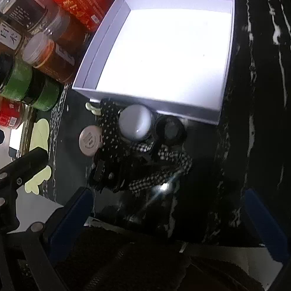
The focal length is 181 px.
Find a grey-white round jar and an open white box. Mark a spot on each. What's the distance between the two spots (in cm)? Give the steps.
Grey-white round jar: at (136, 120), depth ≈ 24.7 cm
Open white box: at (146, 102), depth ≈ 24.2 cm
Difference in the image plane ≈ 2.9 cm
Depth difference = 24.7 − 24.2 = 0.5 cm
Straight-line distance = √(difference in the image plane² + depth difference²) = √(2.9² + 0.5²) = 2.9 cm
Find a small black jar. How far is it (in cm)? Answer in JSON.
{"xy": [170, 131], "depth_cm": 26.7}
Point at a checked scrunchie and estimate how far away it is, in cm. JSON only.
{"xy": [161, 167], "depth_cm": 25.0}
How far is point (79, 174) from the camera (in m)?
0.295
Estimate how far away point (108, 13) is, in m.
0.273
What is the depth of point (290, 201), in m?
0.212
